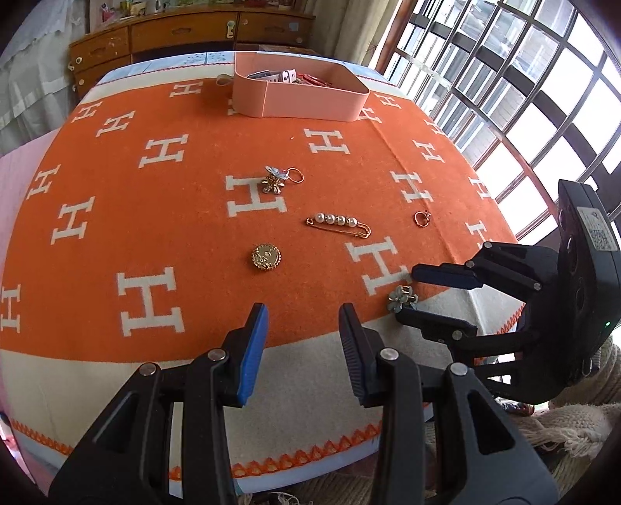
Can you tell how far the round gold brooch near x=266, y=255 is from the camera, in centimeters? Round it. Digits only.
16

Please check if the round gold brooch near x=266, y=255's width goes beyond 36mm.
no

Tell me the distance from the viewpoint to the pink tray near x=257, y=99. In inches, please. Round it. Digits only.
9

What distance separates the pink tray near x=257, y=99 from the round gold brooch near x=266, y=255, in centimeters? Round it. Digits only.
18

